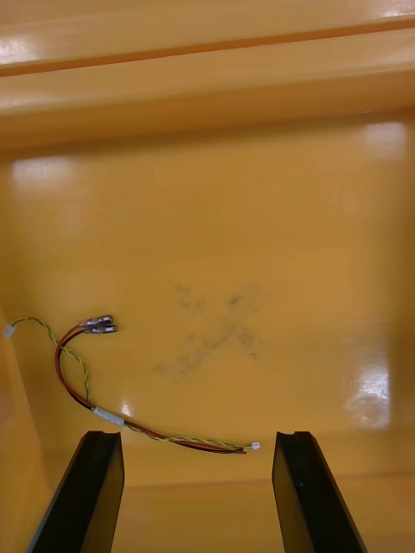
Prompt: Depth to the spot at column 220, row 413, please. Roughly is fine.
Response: Roughly 10 inches from the viewpoint.

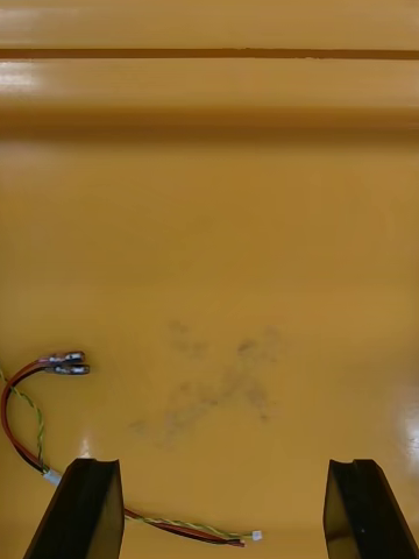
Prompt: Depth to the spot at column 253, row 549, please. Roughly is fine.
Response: Roughly 11 inches from the viewpoint.

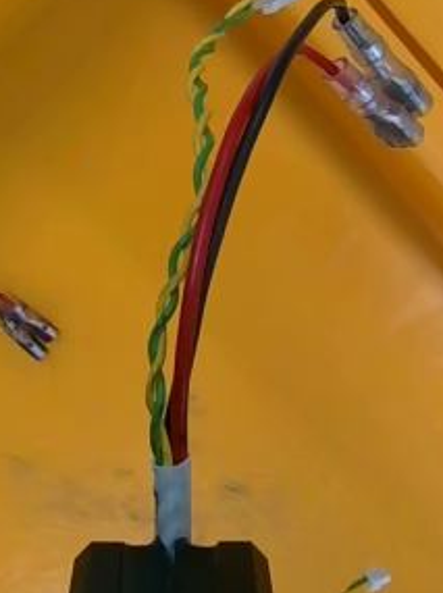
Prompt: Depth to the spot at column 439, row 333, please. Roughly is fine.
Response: Roughly 11 inches from the viewpoint.

